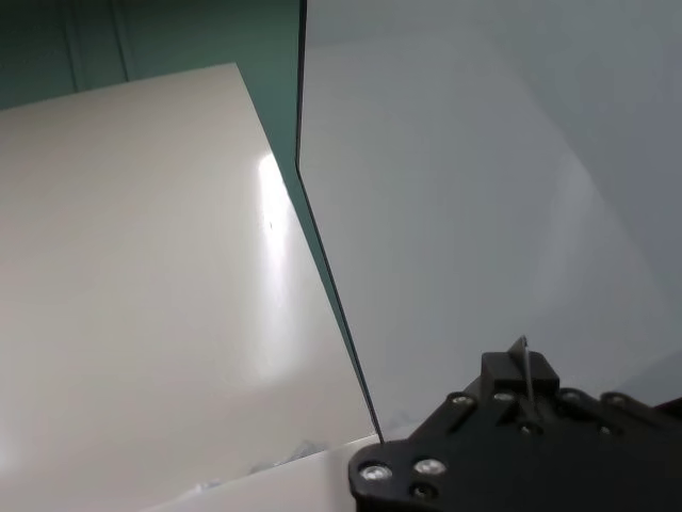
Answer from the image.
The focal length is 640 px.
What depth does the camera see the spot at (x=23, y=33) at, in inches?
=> 69.9 inches.
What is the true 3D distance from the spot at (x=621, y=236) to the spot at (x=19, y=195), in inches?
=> 57.6 inches.
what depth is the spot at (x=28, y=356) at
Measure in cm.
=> 119.9 centimeters.
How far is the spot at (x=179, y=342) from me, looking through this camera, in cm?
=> 123.6 centimeters.
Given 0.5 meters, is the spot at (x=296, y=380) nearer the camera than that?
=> No.
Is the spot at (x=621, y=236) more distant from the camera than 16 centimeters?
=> Yes.
